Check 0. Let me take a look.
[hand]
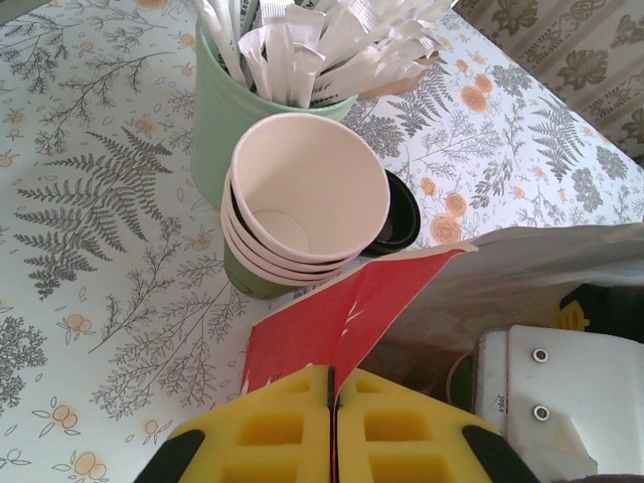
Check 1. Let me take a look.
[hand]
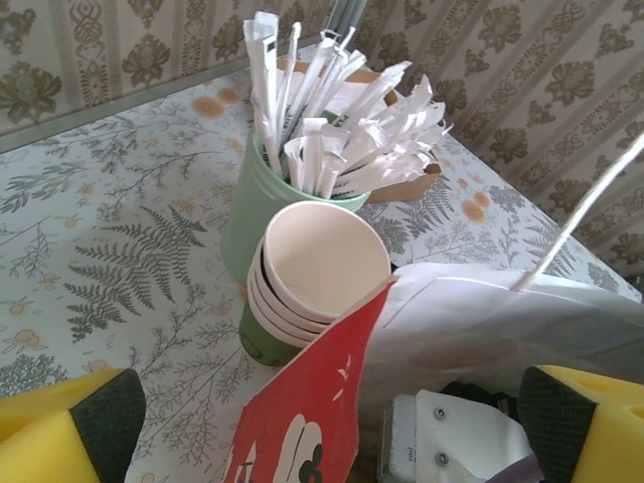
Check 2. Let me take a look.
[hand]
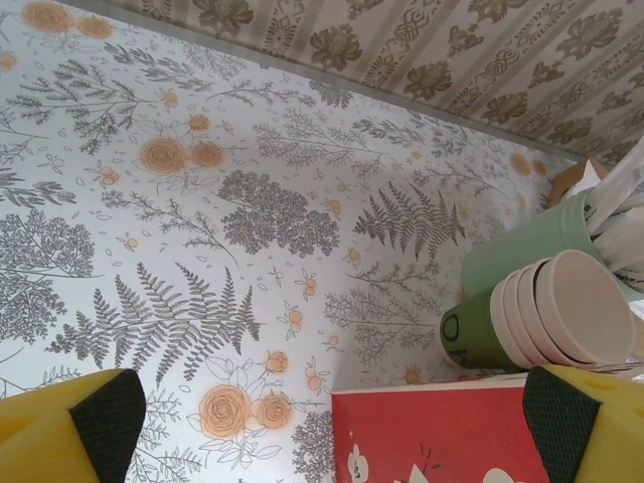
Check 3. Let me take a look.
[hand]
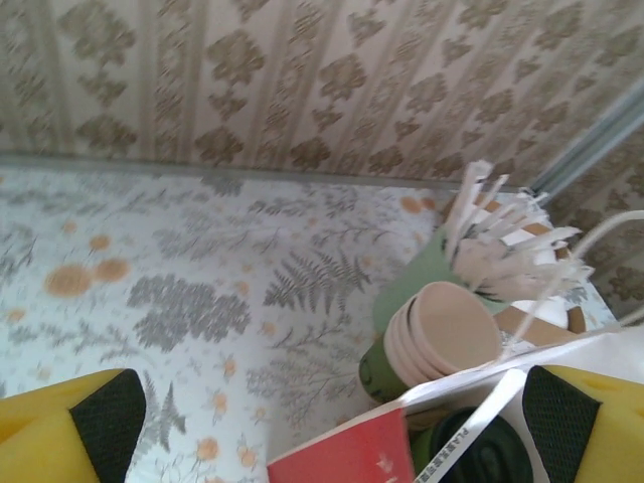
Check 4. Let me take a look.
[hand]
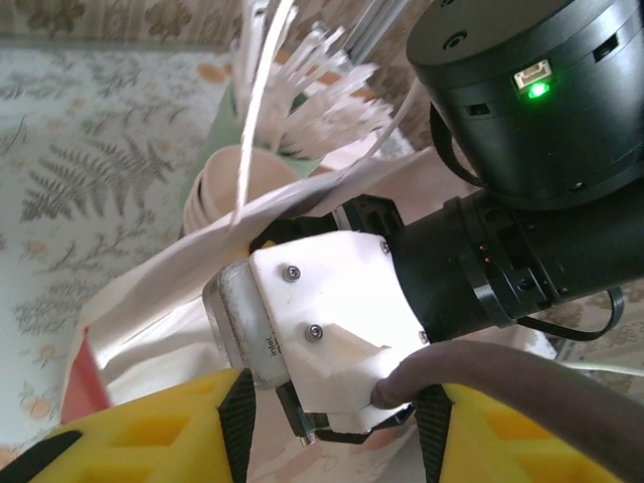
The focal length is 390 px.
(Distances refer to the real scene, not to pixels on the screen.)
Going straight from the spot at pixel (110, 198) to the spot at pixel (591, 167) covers 41.4 cm.
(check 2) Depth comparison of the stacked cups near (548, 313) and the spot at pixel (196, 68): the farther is the spot at pixel (196, 68).
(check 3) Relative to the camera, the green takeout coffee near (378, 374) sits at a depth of 39.7 cm.
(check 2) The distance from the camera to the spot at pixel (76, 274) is 31.0 cm.
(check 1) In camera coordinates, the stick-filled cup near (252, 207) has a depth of 31.4 cm.
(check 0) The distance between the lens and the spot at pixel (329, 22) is 18.4 cm.
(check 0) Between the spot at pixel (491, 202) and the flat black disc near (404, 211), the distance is 14.6 cm.
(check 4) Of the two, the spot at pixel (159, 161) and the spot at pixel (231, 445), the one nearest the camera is the spot at pixel (231, 445).
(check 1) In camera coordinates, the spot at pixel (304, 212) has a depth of 27.8 cm.
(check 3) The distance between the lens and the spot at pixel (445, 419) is 33.3 cm.
